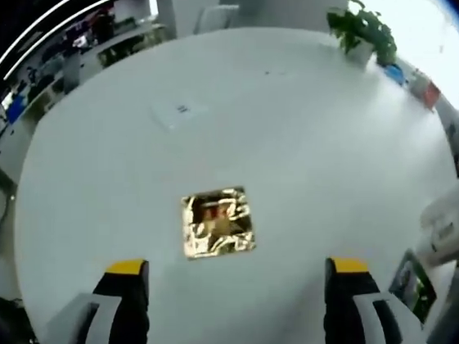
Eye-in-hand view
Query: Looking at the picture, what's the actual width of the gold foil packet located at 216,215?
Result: 6.3 cm
